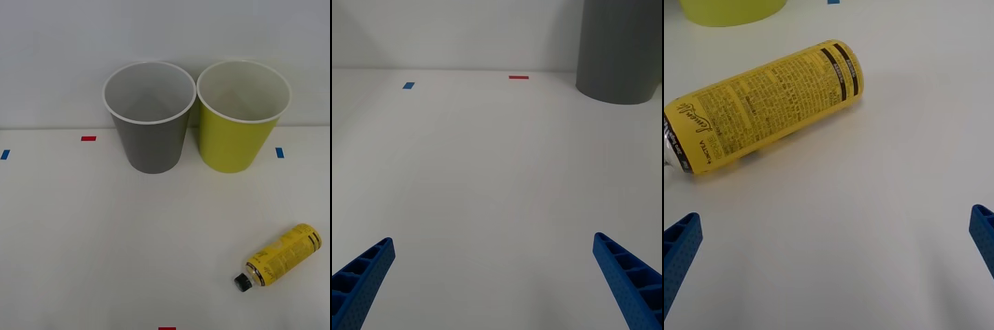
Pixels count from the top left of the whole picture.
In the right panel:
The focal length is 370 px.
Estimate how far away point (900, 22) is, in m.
0.501
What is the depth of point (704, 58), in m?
0.448
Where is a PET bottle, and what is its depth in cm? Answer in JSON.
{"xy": [754, 108], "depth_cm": 28.3}
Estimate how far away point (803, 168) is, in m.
0.301
